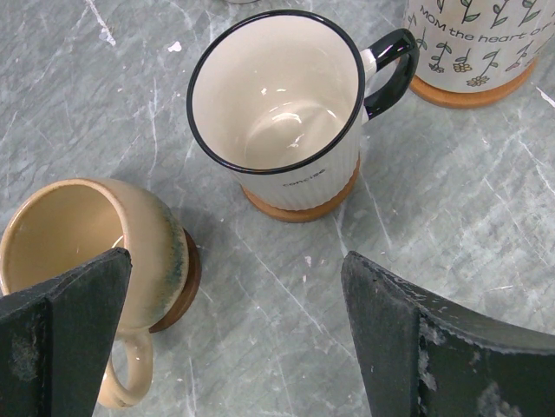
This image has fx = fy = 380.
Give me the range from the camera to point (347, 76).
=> Point (347, 76) is at a depth of 19.2 centimeters.
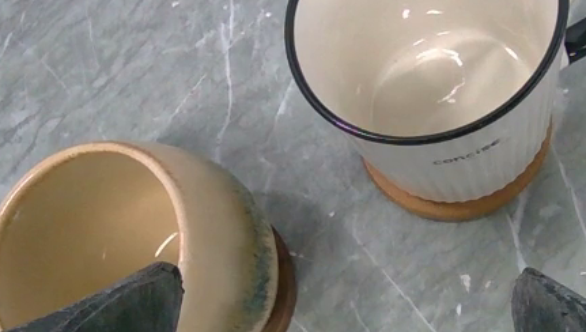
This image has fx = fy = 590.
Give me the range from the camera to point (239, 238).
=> Point (239, 238) is at a depth of 22.0 centimeters.
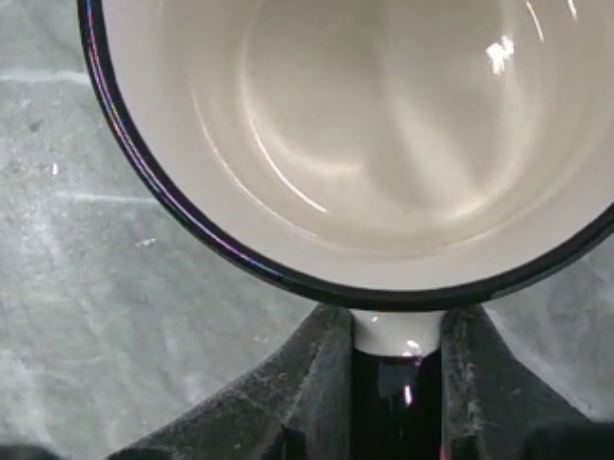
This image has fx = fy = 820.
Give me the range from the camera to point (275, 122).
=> Point (275, 122) is at a depth of 18.3 centimeters.
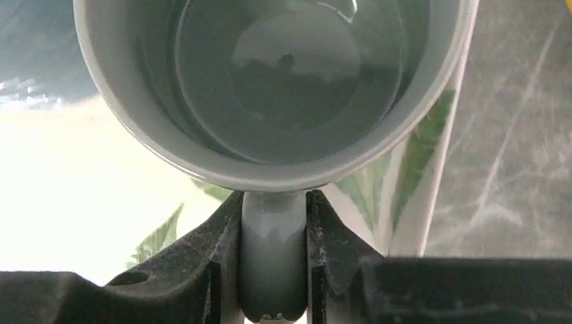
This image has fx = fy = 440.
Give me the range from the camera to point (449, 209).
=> Point (449, 209) is at a depth of 19.5 centimeters.
